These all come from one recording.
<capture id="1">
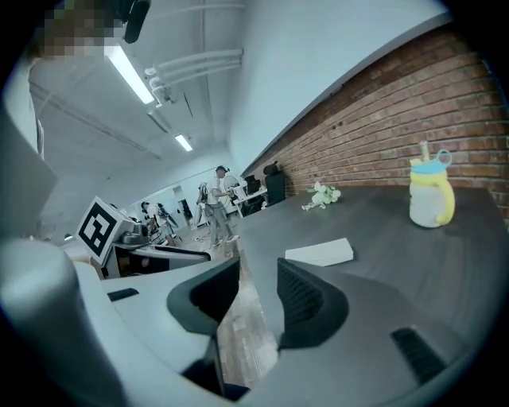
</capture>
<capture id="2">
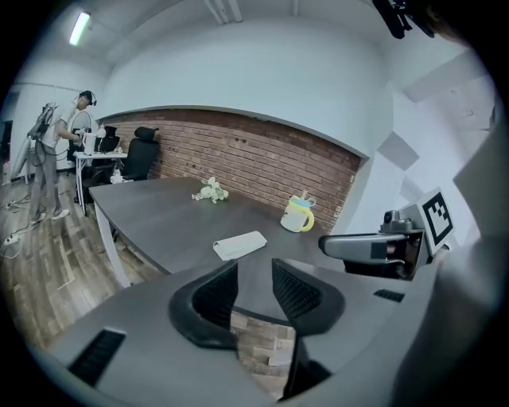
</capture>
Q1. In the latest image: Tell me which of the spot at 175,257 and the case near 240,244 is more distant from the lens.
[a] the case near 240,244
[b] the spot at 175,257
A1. [a] the case near 240,244

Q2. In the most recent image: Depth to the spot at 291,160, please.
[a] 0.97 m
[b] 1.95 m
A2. [a] 0.97 m

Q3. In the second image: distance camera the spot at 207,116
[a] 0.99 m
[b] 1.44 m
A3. [a] 0.99 m

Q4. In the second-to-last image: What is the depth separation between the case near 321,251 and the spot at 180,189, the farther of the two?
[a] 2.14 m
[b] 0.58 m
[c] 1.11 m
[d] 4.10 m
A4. [d] 4.10 m

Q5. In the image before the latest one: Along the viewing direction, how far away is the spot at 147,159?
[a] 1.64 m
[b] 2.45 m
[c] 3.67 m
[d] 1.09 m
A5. [c] 3.67 m

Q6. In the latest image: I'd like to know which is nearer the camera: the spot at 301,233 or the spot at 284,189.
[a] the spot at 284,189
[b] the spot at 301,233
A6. [b] the spot at 301,233

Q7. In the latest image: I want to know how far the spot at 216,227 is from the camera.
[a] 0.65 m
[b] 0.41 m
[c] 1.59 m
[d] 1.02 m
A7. [b] 0.41 m

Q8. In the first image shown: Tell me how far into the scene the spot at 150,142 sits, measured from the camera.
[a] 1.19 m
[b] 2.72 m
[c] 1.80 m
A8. [b] 2.72 m

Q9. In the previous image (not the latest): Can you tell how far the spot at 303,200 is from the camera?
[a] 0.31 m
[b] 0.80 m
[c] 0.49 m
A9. [b] 0.80 m

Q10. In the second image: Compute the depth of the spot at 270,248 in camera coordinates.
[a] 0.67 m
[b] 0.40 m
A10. [b] 0.40 m

